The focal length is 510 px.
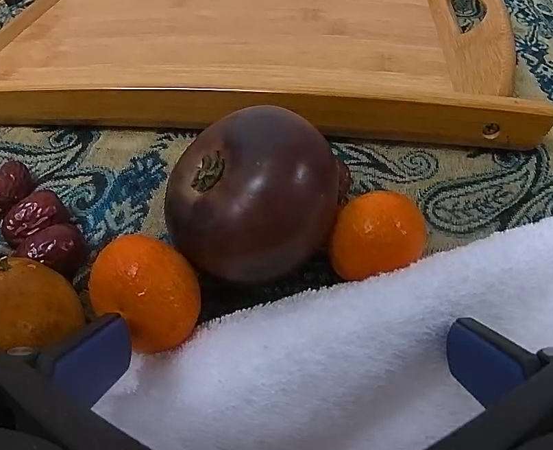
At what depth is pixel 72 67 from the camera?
0.279 meters

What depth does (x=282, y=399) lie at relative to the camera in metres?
0.139

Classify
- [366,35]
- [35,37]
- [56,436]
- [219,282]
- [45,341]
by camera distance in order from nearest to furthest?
1. [56,436]
2. [45,341]
3. [219,282]
4. [366,35]
5. [35,37]

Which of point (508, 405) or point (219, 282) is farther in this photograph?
point (219, 282)

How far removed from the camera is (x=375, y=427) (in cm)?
14.5

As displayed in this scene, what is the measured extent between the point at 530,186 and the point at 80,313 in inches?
7.55

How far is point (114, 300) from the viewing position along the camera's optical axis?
6.23 inches

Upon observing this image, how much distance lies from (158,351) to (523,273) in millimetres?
125

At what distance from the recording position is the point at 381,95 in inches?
8.26

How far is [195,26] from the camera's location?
1.004ft

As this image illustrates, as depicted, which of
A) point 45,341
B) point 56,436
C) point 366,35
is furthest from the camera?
point 366,35

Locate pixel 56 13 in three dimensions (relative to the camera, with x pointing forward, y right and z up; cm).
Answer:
(34.7, -17.3, 16.2)

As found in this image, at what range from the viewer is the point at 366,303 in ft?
0.506

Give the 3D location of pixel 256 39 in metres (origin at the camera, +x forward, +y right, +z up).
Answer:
(0.290, -0.012, 0.110)

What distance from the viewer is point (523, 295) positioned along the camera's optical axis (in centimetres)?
15.6

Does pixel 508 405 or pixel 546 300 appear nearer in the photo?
pixel 508 405

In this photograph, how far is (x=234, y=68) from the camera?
267 millimetres

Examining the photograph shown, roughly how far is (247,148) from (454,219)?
0.302ft

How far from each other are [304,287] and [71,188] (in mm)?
119

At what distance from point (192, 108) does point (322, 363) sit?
0.137 meters

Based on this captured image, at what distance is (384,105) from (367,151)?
0.025m

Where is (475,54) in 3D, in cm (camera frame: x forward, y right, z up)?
(24.3, 10.4, 8.9)

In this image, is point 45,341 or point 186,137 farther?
point 186,137
